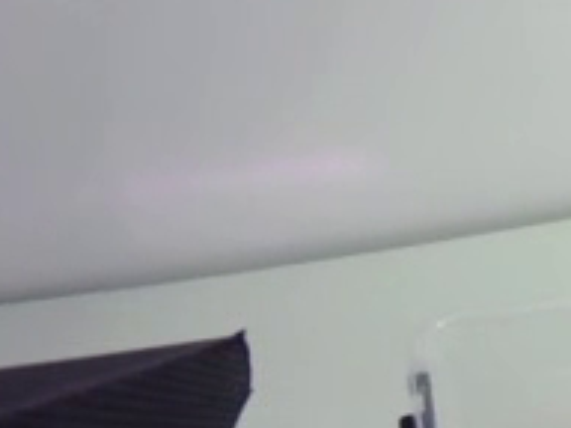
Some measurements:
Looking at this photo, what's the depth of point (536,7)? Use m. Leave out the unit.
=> 0.535
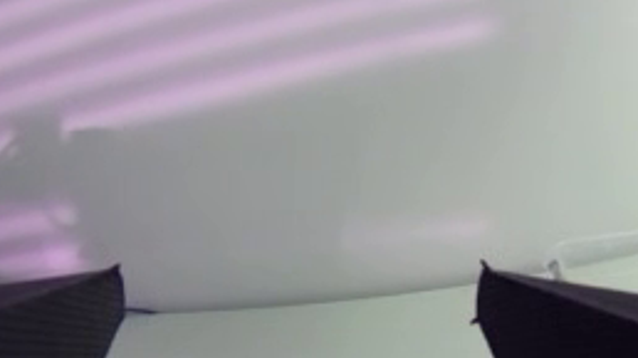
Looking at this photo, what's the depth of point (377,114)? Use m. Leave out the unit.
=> 0.802
